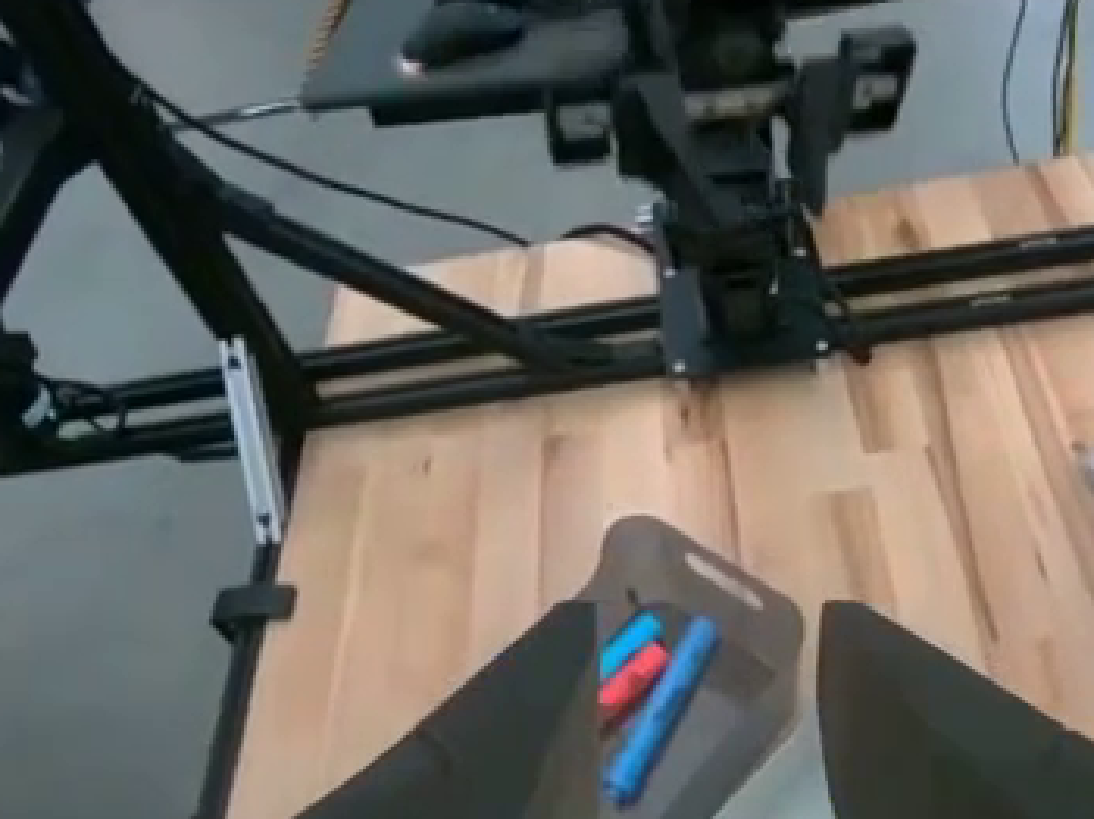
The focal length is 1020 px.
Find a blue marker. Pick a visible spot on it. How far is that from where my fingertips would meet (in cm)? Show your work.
Where the fingertips would meet: pixel (718, 645), depth: about 10.9 cm
Blue marker: pixel (651, 729), depth: about 59.3 cm
Ahead = object depth - fingertip depth = 59.3 - 10.9 = 48.4 cm
Right of the fingertips: about 0.8 cm
Down from the fingertips: about 13.2 cm
Distance = sqrt(ahead^2 + right^2 + down^2) = sqrt(48.4^2 + 0.8^2 + 13.2^2) = 50.2 cm
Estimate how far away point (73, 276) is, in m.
2.46
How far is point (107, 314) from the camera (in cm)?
233.7
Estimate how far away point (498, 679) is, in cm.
8.4
